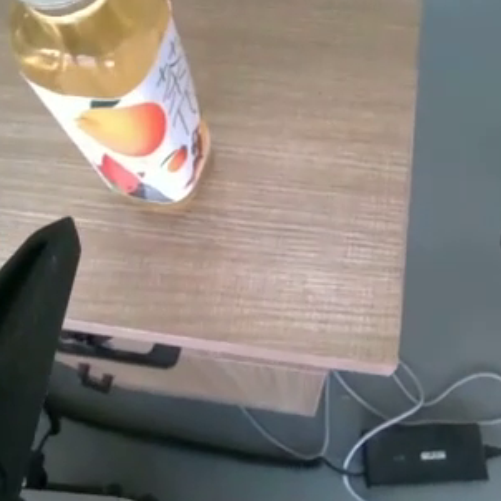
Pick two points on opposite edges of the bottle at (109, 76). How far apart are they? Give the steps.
True span ≈ 6.4 cm
Opposite edges: (41, 97), (184, 54)
Apparent span = √((184 − 41)² + (97 − 54)²) = 149 px
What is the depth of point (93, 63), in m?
0.20
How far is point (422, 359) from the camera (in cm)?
102.3
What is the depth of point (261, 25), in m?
0.38
